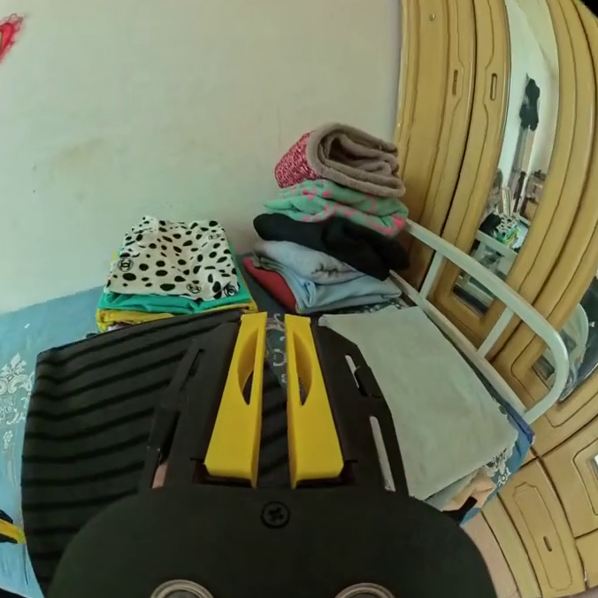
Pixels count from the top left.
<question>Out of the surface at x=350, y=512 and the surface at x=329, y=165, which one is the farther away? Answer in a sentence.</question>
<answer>The surface at x=329, y=165 sits farther back.</answer>
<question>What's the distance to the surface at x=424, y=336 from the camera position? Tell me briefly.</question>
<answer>Depth: 0.572 metres.</answer>
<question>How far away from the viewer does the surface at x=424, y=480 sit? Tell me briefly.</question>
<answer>0.285 metres or so.</answer>
